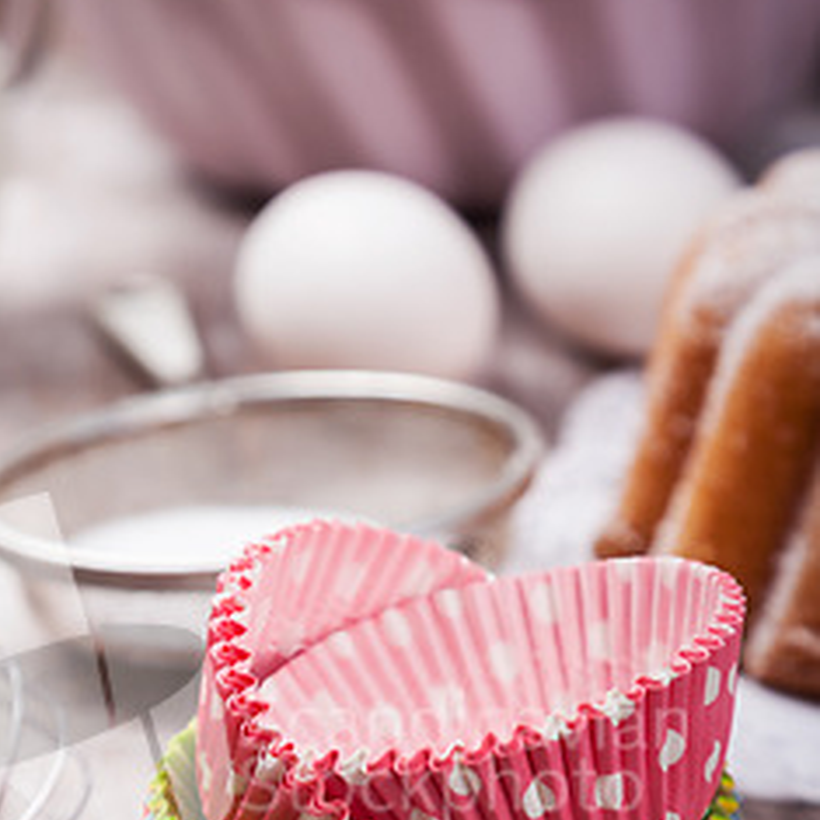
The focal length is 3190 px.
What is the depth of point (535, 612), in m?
0.432
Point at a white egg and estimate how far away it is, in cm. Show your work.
Pixel: (364, 280)
Endpoints: (239, 256), (497, 305)
Span in pixels = √((497 − 239)² + (305 − 256)²) = 263 px
Actual span ≈ 5.1 cm
Distance = focal length × actual span / span in pixels = 3190 × 5.1 / 263 = 61.9 cm
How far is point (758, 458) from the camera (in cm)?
53.1
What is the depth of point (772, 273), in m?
0.540
